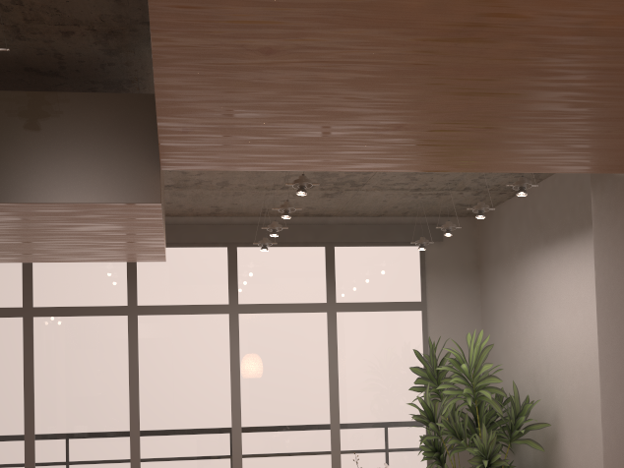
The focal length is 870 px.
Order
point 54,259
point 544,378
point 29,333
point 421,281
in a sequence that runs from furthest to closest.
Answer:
1. point 421,281
2. point 29,333
3. point 544,378
4. point 54,259

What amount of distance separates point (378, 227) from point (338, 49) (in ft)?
20.6

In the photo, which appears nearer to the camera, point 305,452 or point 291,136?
point 291,136

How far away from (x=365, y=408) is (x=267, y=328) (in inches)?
52.0

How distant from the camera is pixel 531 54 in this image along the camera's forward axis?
3.11 metres

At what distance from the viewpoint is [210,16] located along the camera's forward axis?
271cm

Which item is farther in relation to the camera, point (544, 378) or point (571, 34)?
point (544, 378)

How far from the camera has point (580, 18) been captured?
2.82 metres

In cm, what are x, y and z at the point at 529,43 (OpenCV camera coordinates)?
(73, -63, 301)

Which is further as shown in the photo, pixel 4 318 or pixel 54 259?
pixel 4 318

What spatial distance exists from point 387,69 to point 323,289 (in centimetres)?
597

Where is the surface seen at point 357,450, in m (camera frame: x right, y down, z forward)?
(0.48, 2.25, 8.82)

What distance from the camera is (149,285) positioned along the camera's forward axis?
8784 millimetres

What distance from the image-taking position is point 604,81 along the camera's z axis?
3402 millimetres

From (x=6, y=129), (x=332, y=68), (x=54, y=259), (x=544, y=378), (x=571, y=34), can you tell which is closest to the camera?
(x=571, y=34)

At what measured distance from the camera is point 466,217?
944cm

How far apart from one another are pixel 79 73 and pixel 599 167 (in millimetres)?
2871

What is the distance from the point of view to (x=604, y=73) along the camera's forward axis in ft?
10.9

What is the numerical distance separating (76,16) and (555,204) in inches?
185

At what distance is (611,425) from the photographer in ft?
16.5

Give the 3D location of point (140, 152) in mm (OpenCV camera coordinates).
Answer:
(-883, -412, 4542)

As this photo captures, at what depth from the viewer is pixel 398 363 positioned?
9.04m

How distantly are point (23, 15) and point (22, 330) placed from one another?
5.06 meters
